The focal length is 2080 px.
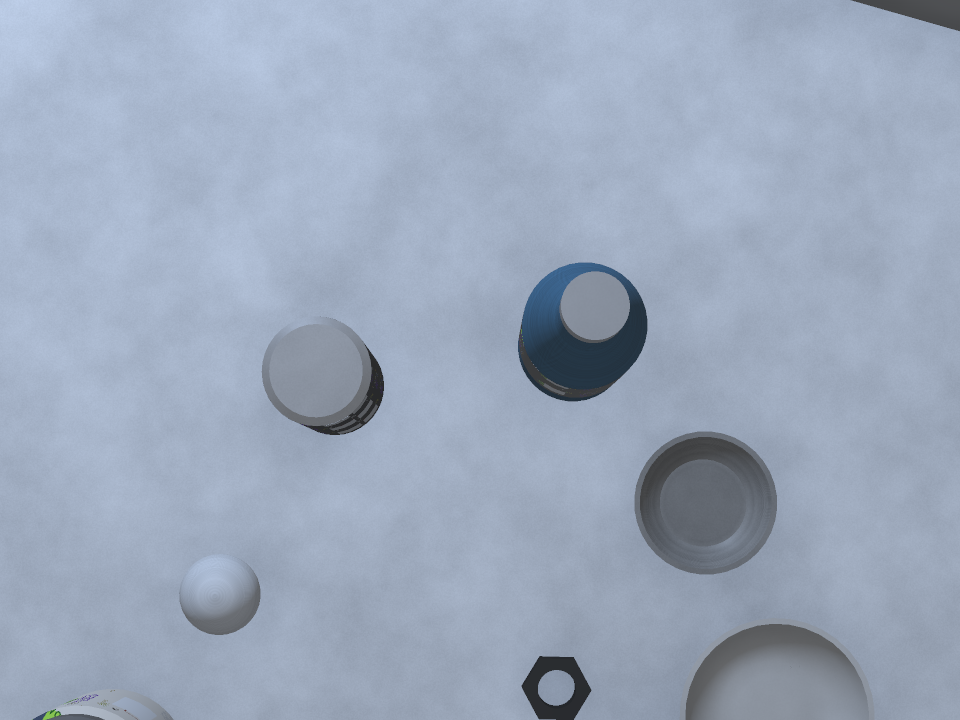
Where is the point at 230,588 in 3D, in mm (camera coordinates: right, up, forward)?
(-130, -119, 1086)

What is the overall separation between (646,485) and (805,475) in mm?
88

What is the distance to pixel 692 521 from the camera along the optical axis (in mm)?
1125

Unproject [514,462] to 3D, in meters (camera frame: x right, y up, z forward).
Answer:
(0.019, -0.056, 1.131)

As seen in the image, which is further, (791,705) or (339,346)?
(791,705)

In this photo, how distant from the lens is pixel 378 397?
3.589 feet

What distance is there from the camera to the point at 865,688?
109.7cm

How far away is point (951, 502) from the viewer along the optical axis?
1.129 m

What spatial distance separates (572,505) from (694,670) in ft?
0.361

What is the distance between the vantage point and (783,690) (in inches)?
44.02

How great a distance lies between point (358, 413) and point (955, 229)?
1.153 ft

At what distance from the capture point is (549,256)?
1139 mm

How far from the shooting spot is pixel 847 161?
1142 mm

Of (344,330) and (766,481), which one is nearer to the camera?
(344,330)

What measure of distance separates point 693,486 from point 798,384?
0.264 ft

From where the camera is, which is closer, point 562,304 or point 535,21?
point 562,304

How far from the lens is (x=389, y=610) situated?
112.6 cm
